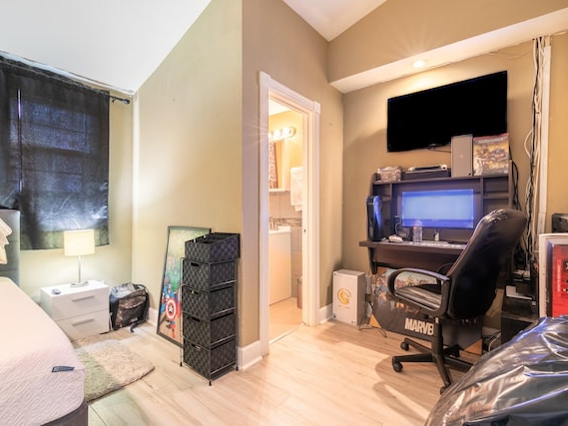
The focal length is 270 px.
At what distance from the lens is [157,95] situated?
9.46 ft

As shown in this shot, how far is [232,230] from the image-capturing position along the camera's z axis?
84.1 inches

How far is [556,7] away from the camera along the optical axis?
185cm

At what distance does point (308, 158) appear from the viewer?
281 centimetres

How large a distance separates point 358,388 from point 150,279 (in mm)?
2287

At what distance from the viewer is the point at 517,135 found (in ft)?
7.41

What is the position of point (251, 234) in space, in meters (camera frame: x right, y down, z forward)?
(-0.25, 0.17, 2.13)

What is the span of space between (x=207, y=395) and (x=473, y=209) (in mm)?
2546

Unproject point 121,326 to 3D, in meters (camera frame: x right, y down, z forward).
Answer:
(-1.61, 1.13, 2.77)

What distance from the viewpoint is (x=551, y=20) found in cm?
195

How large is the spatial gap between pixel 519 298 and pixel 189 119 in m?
3.00

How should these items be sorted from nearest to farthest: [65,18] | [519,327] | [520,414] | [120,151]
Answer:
1. [520,414]
2. [519,327]
3. [65,18]
4. [120,151]

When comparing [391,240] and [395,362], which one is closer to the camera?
[395,362]

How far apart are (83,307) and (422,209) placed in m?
3.30

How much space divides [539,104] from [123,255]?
4.25 meters

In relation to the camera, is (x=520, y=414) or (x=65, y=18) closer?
(x=520, y=414)

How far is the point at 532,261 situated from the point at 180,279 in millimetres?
2941

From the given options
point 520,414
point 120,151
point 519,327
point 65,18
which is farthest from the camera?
point 120,151

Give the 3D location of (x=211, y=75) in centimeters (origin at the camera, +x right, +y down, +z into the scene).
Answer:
(-60, -114, 229)

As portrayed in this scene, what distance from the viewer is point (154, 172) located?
2.90 m

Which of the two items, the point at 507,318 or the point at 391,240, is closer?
the point at 507,318

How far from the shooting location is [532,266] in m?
2.08

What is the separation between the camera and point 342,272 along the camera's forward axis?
298 cm
